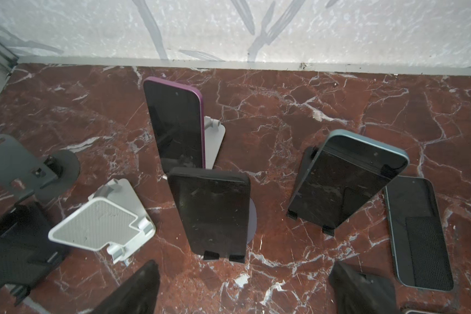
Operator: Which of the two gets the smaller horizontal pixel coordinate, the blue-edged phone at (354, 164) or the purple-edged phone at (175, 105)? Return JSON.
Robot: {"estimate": "the purple-edged phone"}
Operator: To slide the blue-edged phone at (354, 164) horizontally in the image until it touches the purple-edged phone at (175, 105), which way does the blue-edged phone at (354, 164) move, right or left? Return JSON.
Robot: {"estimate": "left"}
